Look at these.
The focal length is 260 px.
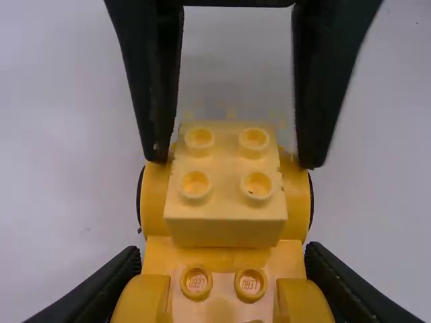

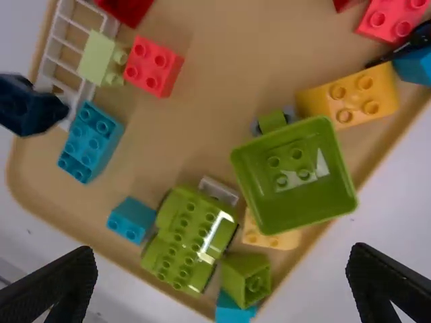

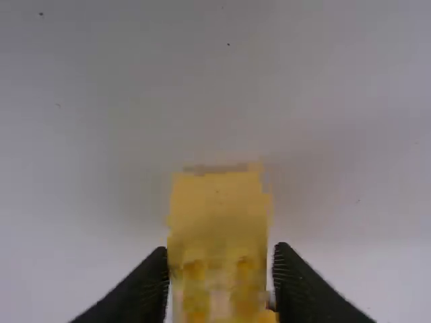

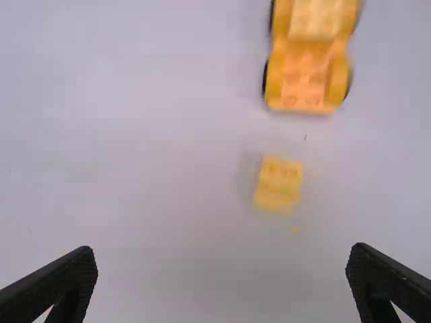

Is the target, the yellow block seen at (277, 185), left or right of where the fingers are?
right
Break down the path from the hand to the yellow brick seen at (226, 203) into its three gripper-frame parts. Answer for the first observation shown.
right: 0.001 meters, up: 0.031 meters, back: 0.010 meters
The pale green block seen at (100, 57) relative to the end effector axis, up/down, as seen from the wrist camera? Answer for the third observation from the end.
up: 0.060 meters
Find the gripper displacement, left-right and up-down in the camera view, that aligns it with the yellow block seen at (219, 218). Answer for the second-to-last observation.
left: 0.001 meters, up: 0.021 meters
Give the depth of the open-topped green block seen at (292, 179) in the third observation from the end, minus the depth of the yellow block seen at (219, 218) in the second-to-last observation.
0.099 meters
